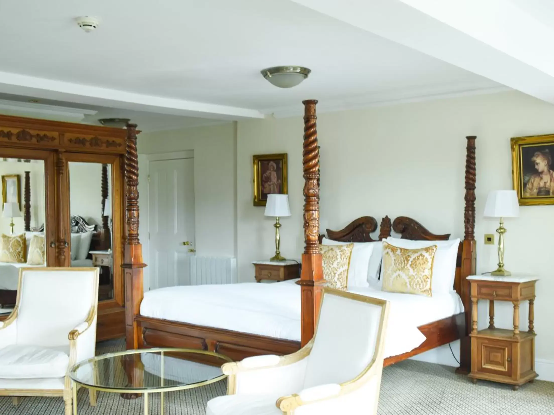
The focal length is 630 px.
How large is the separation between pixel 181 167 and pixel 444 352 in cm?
398

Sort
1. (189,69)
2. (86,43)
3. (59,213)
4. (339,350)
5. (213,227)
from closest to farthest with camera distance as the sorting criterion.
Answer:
1. (339,350)
2. (86,43)
3. (189,69)
4. (59,213)
5. (213,227)

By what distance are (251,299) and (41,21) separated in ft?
7.52

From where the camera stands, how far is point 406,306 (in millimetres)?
4374

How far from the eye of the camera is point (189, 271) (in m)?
7.58

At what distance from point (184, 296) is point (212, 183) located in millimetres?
2823

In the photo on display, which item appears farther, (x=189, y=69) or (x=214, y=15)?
(x=189, y=69)

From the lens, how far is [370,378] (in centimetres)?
267

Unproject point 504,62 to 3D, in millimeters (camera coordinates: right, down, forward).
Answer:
(1219, -777, 3356)

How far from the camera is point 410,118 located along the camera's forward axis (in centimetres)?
559

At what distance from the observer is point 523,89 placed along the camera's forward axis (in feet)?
13.5

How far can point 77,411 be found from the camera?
4.14 meters

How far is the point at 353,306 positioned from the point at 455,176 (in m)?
2.79

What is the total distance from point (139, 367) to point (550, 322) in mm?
3206

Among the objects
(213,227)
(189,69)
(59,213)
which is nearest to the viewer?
(189,69)

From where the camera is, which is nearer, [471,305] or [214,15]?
[214,15]

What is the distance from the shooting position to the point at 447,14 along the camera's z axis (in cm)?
269

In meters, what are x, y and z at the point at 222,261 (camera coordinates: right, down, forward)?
(-0.62, 0.61, 7.11)

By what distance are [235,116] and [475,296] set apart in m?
2.99

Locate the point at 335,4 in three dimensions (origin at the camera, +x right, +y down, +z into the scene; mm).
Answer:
(224, -777, 2402)

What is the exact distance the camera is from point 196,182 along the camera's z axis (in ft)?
24.5

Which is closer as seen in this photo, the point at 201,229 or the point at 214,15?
the point at 214,15

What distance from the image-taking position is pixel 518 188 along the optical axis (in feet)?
16.4
